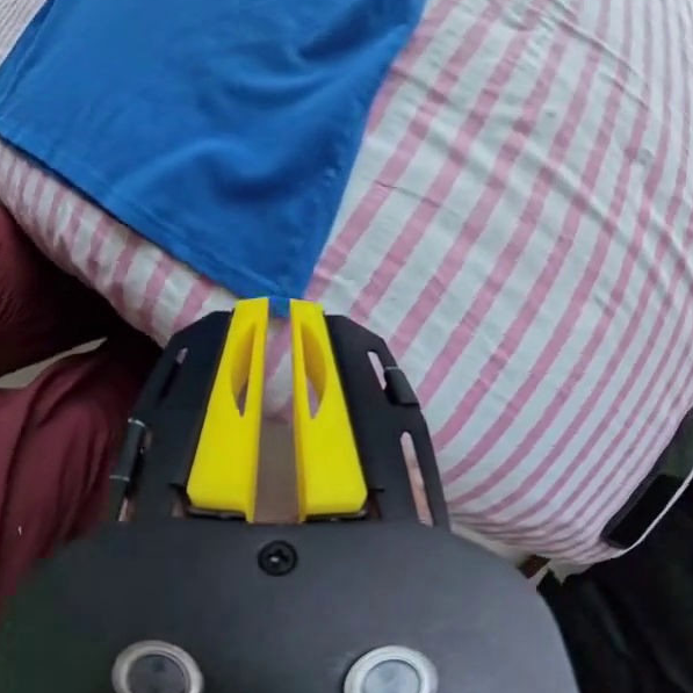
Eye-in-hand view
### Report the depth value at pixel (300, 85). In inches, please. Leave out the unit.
8.3

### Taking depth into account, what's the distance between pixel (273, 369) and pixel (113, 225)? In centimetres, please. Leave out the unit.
19.5

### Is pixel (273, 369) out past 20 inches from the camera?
No

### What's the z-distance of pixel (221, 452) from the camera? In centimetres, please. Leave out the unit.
6.7

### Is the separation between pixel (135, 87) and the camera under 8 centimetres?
No

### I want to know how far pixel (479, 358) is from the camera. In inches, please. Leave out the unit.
10.3

